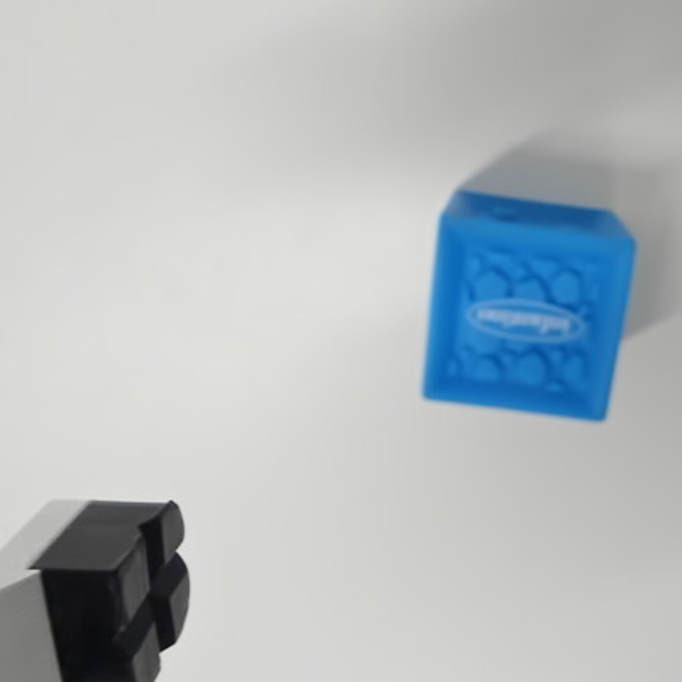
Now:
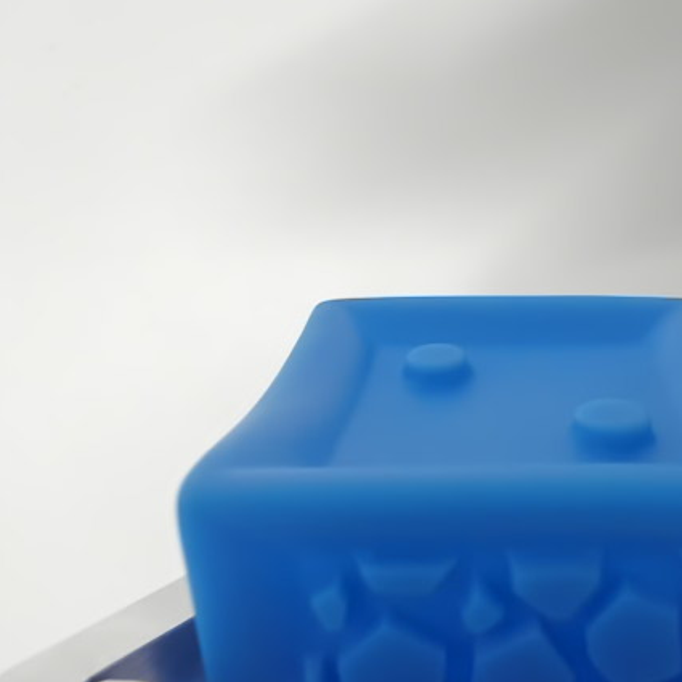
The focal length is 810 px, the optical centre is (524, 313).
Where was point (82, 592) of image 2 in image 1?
[445, 582]
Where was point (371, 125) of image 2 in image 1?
out of view
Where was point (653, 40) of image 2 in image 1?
out of view
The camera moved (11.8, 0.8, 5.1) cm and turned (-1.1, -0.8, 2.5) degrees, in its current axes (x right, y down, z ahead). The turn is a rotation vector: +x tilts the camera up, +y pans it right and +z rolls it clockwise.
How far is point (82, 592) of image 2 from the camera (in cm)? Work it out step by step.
Match in image 1: (445, 582)
Lens distortion: small
Without the rotation = (445, 582) rotated by (1.1, 0.8, -2.5) degrees = (468, 567)
Disparity in x = 468 - 82 = 386 px
Pixels from centre = 468 - 524 = -56 px
Depth = (focal length * move right - pixels from centre * move ahead) / disparity = (810 * 11.8 - (-56) * 5.1) / 386 = (9558 - (-285.6)) / 386 = 9843.6 / 386 = 25.5 cm
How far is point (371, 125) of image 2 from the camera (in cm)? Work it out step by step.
Match in image 1: out of view, so can't triangulate
Depth by eye ≈ 21.3 cm
